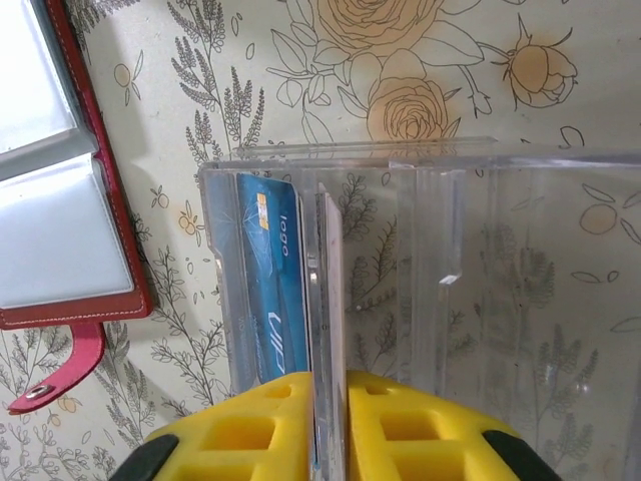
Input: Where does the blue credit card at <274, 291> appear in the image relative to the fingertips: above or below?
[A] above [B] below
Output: A
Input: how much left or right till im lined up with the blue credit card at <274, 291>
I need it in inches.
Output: left by 0.6in
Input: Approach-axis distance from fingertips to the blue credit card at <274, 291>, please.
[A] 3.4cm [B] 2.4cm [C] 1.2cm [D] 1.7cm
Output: A
